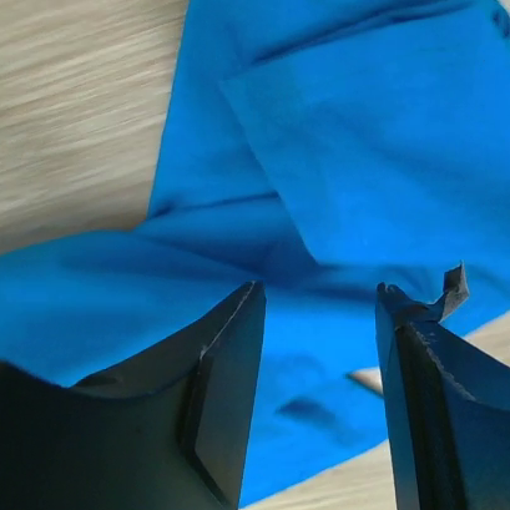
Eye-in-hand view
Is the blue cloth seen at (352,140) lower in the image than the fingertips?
no

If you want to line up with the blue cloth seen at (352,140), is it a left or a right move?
right

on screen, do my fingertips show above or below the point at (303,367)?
above

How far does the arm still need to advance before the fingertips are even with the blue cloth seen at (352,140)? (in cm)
6.7

